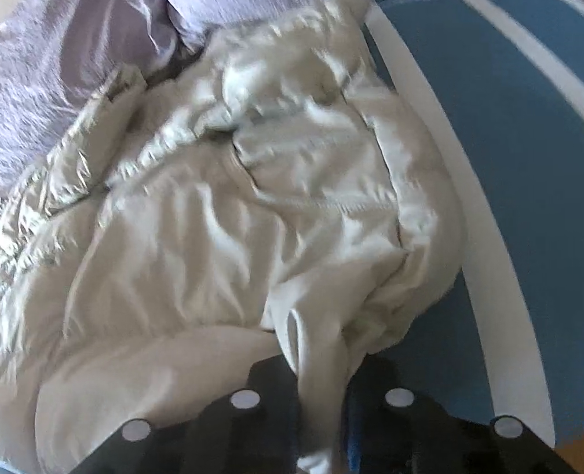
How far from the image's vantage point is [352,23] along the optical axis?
24.8 cm

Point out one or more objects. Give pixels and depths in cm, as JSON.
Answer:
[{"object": "jacket", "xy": [207, 213], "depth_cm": 21.2}]

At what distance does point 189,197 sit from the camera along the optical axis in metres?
0.224

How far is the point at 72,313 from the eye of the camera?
0.202 meters

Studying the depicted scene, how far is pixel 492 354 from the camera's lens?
13.7 cm

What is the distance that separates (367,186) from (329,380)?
0.405 feet

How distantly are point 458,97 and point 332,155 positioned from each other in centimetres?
11.8

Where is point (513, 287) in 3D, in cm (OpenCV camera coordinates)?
(10.7, 2.5, 14.9)

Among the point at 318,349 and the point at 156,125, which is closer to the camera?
the point at 318,349

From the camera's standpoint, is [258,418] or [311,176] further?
[311,176]

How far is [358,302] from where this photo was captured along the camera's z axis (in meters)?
0.106

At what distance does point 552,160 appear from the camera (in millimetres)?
174

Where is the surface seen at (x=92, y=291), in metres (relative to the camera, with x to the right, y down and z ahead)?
(-0.131, 0.035, 0.208)

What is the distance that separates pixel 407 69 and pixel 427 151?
0.151 m

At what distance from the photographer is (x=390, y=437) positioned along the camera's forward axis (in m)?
0.066

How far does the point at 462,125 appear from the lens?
0.218 metres

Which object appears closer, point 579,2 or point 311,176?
point 311,176

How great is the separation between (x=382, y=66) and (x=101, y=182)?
0.935 ft
